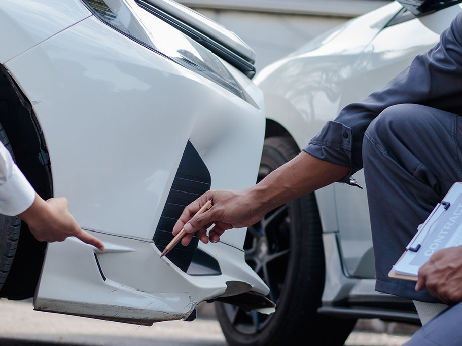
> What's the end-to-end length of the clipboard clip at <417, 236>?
11 cm or so.
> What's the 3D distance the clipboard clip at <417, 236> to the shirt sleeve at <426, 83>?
Estimated: 39 cm.
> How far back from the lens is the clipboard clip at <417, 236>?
Close to 190 cm.
